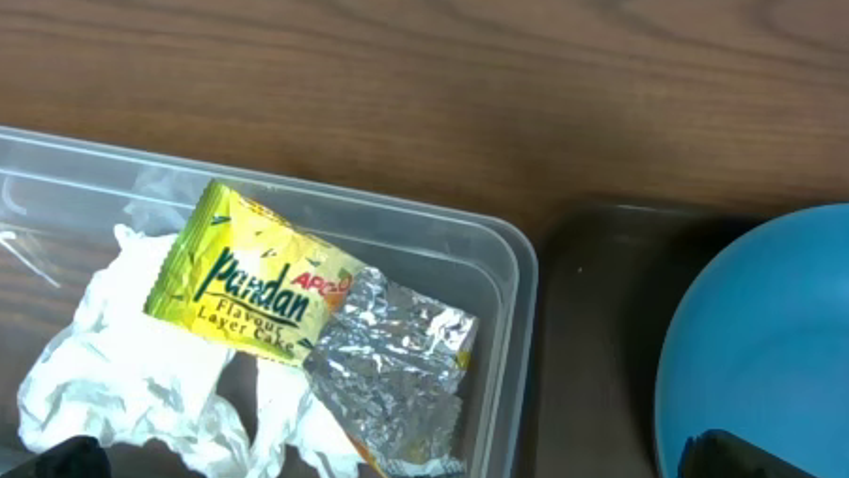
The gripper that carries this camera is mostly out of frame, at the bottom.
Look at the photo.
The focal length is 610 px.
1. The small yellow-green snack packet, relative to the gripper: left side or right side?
left
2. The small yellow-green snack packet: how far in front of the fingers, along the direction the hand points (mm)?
139 millimetres
